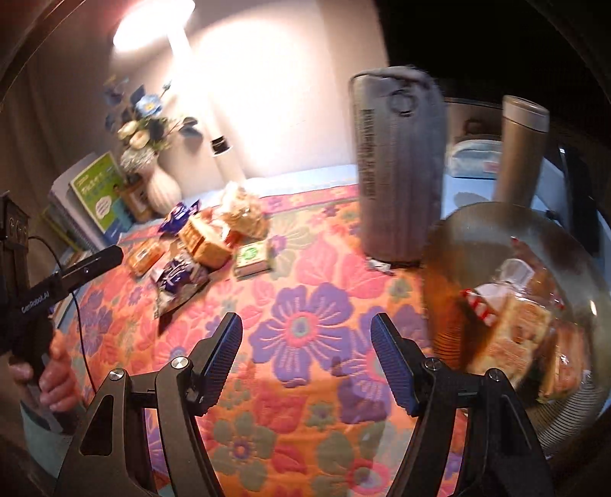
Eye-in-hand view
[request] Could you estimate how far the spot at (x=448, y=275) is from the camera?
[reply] 211 millimetres.
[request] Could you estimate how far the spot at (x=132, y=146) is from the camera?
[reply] 402 millimetres.
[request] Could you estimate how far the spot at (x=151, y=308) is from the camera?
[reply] 313 millimetres.
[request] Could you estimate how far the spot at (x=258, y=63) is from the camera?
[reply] 355 millimetres.
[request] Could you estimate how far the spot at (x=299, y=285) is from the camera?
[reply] 277 millimetres.
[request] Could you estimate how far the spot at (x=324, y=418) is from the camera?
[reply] 165 millimetres.
